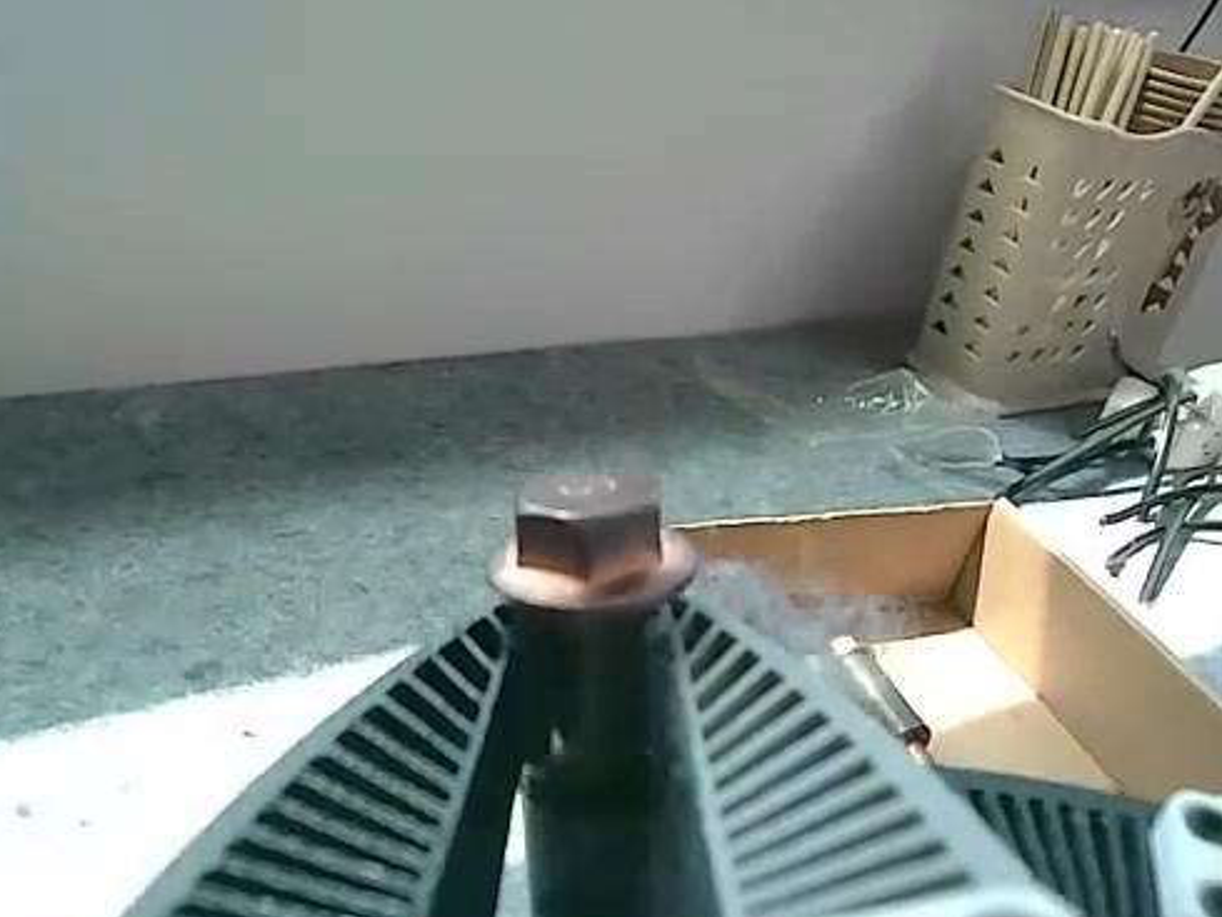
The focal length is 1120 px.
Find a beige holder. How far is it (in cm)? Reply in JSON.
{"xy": [1100, 211], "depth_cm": 57.5}
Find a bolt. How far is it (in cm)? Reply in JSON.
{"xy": [593, 535], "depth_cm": 10.9}
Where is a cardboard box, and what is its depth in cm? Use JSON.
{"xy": [1100, 675], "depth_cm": 37.2}
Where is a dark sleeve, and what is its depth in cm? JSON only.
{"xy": [603, 888], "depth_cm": 11.7}
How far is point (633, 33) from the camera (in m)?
0.503
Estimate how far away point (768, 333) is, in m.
0.640
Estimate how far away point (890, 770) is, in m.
0.091
